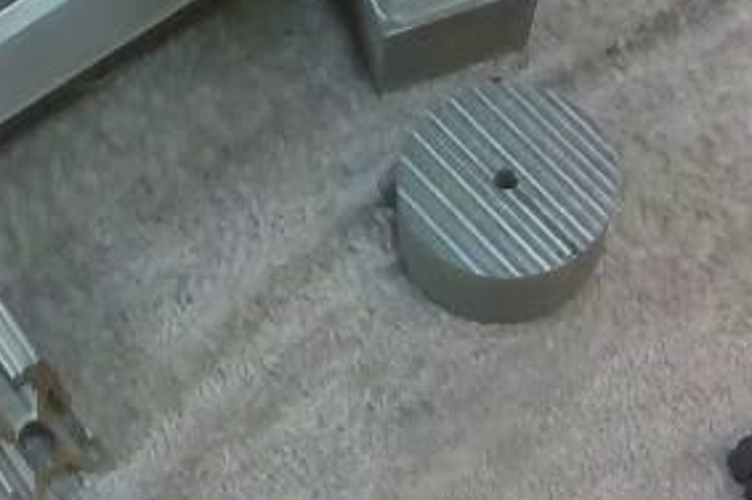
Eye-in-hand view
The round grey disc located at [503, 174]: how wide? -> ~4.9 cm
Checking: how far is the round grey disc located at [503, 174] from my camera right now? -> ~37.1 cm
